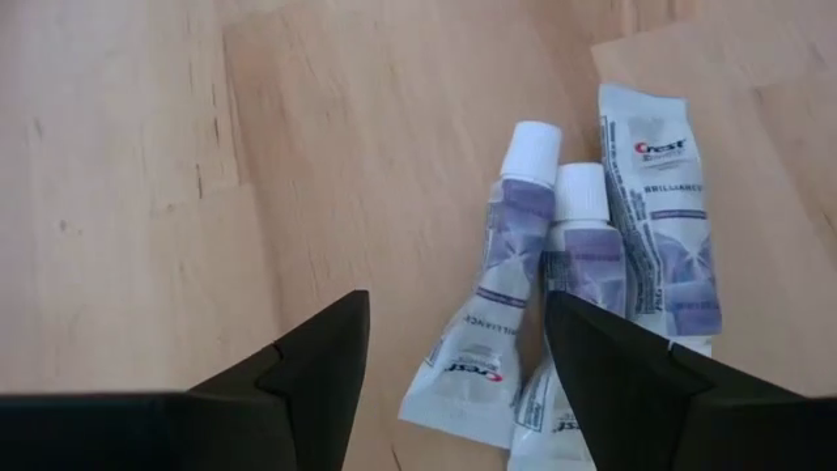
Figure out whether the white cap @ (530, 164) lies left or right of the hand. right
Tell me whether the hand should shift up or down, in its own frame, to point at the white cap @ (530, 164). It's up in the gripper's frame.
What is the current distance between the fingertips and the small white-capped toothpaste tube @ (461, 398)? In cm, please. Looks like 3.8 centimetres.
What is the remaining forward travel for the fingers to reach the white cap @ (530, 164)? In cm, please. Close to 3.3 centimetres.
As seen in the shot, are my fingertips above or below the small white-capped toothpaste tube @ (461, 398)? In the shot, the fingertips are above the small white-capped toothpaste tube @ (461, 398).
